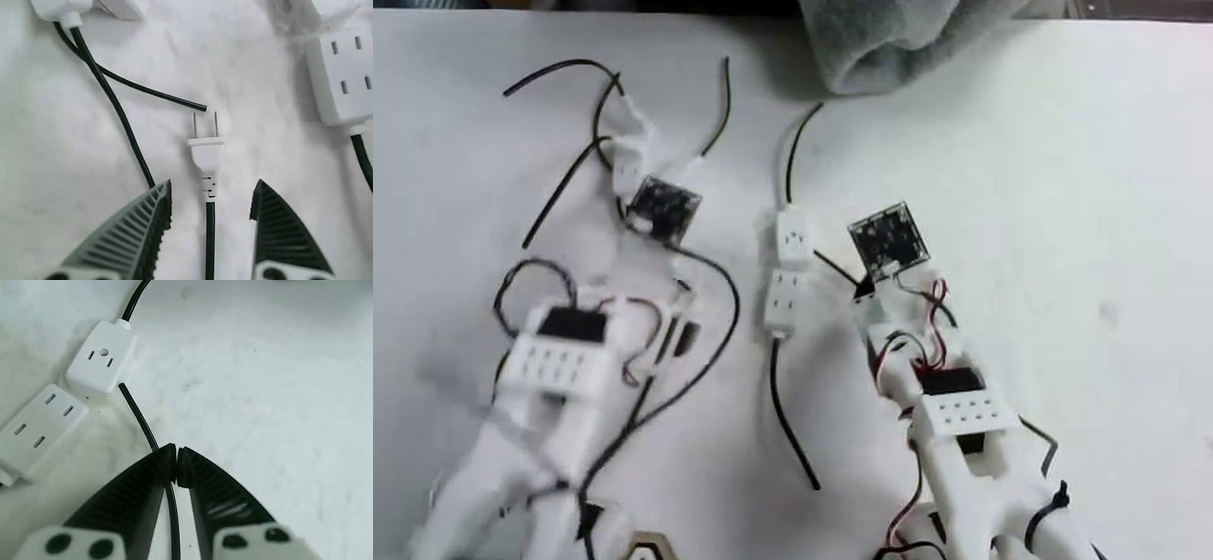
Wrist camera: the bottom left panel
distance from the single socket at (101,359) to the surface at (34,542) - 0.121 meters
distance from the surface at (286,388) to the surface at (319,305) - 0.110 meters
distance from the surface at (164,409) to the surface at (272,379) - 0.096 meters
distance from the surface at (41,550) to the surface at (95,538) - 0.014 meters
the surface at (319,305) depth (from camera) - 0.264 meters
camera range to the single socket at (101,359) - 0.170 meters
